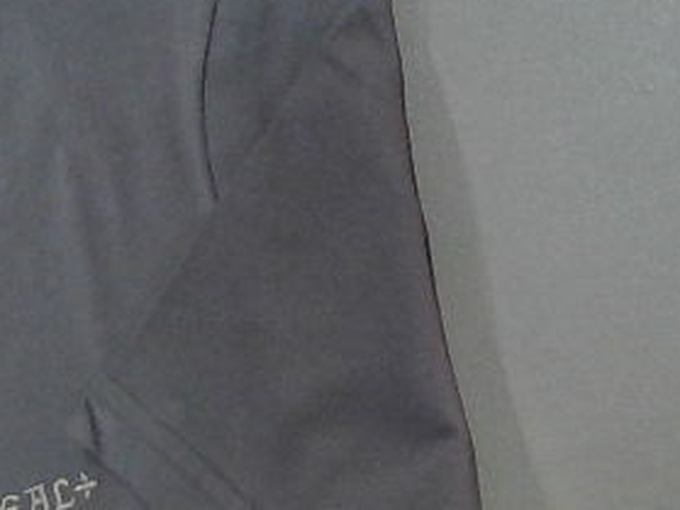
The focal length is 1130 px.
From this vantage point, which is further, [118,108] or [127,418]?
[118,108]

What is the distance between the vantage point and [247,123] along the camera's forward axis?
34.4cm

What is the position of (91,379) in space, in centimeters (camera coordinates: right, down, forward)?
(-7.5, 3.8, 35.2)

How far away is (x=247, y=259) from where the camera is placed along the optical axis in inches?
13.18

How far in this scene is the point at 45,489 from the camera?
35.2 centimetres

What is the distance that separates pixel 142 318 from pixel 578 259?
0.13 meters

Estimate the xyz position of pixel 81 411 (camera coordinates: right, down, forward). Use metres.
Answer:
(-0.078, 0.048, 0.351)

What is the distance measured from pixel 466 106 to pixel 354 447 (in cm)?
10.0

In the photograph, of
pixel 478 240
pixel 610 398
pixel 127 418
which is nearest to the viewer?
pixel 610 398

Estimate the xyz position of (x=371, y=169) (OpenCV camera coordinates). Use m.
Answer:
(0.009, -0.024, 0.320)

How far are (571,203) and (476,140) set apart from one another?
3.4 cm

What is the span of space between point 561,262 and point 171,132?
13.1 centimetres

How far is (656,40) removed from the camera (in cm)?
29.7

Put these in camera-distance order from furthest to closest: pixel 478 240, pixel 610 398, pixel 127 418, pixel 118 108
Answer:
pixel 118 108 → pixel 127 418 → pixel 478 240 → pixel 610 398

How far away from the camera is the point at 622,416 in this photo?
11.04 inches

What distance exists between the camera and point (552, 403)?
0.29 metres

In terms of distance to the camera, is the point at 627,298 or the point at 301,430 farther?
the point at 301,430

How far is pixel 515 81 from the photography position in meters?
0.31

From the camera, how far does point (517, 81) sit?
0.31m

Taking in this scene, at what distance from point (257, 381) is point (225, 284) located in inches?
1.24

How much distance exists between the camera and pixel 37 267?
0.37 metres

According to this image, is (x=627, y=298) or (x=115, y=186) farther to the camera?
(x=115, y=186)

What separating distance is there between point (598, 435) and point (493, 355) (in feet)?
0.12
